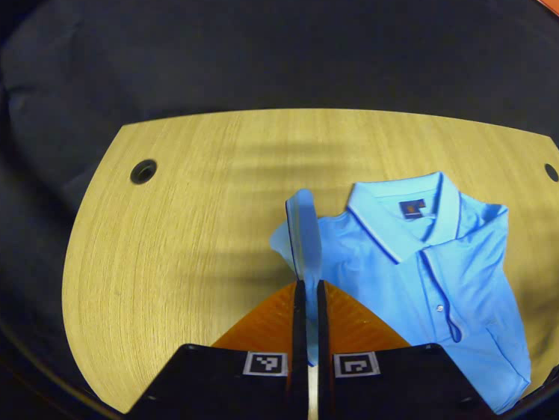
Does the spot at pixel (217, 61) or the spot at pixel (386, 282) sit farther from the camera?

The spot at pixel (217, 61)

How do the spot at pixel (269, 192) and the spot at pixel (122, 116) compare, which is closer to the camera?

The spot at pixel (269, 192)

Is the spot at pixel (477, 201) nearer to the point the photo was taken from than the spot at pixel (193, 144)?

Yes

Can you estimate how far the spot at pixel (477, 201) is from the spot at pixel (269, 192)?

330mm

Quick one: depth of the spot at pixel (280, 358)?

68mm

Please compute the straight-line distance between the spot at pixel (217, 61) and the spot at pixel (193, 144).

176mm

